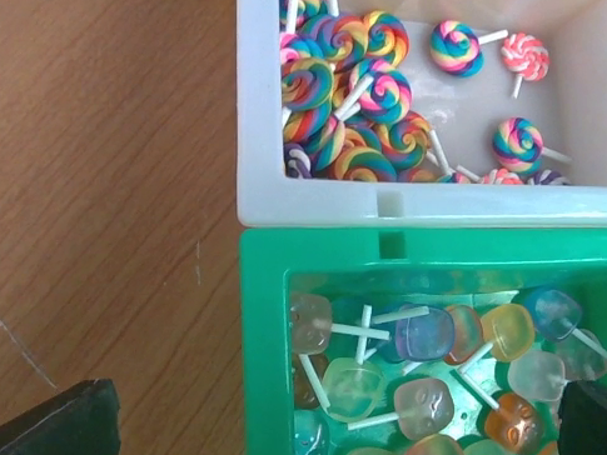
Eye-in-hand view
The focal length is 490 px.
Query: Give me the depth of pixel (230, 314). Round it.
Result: 18 centimetres
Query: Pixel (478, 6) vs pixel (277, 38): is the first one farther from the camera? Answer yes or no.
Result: Yes
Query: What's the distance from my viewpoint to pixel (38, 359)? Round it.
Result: 17 centimetres
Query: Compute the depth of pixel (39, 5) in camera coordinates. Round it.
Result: 19 centimetres
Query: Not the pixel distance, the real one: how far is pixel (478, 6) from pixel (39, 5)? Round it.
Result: 18 centimetres
